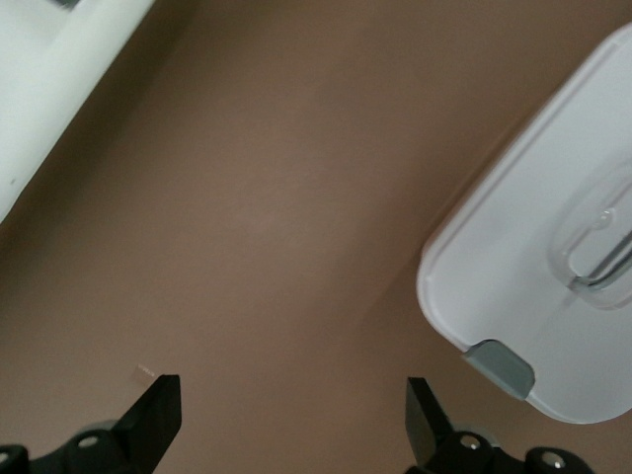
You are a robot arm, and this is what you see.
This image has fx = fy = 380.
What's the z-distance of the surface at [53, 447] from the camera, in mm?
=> 558
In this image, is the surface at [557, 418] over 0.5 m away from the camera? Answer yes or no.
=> No
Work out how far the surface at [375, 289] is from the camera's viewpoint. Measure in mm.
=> 495
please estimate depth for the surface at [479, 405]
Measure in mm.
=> 509
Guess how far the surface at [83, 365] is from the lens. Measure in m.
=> 0.536
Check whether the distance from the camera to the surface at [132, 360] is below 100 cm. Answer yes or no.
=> Yes
